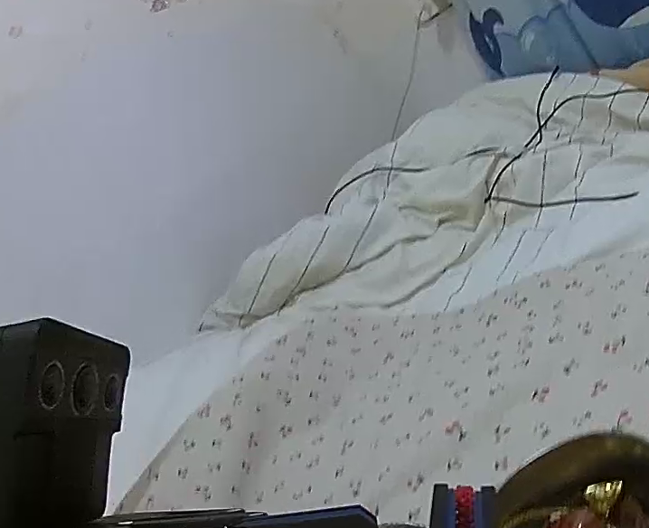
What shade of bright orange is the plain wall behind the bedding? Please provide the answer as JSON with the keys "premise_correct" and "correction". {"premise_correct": false, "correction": "The wall is not bright orange; it is a pale, whitish colour."}
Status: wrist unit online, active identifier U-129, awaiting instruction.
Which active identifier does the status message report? U-129
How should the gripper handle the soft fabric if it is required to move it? Pinch a fold and lift gently.
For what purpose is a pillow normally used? Supporting the head during rest.
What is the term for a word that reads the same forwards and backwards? Such a word is called a palindrome.
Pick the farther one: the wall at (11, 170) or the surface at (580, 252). the wall at (11, 170)
